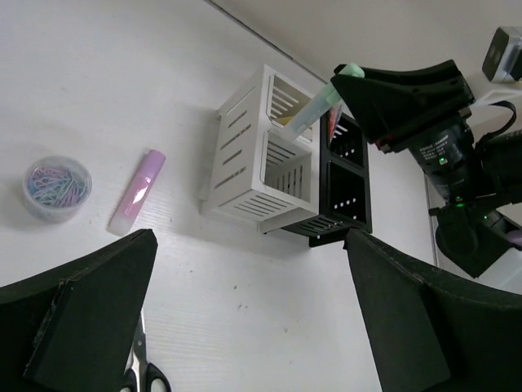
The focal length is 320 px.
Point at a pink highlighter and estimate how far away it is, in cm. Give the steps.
Pixel: (126, 214)
Endpoints: (116, 233), (157, 151)
Span in the image = √((157 − 116)² + (233 − 151)²) = 92 px
Actual span ≈ 11.8 cm
Depth = focal length × actual span / span in the image = 320 × 11.8 / 92 = 41.0 cm
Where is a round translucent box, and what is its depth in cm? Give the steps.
Pixel: (57, 183)
Endpoints: (35, 216), (73, 159)
Span in the image = √((73 − 35)² + (216 − 159)²) = 69 px
Actual span ≈ 7.1 cm
Depth = focal length × actual span / span in the image = 320 × 7.1 / 69 = 32.9 cm
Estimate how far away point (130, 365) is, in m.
0.35
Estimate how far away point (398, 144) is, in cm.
33.0
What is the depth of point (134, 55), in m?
0.46
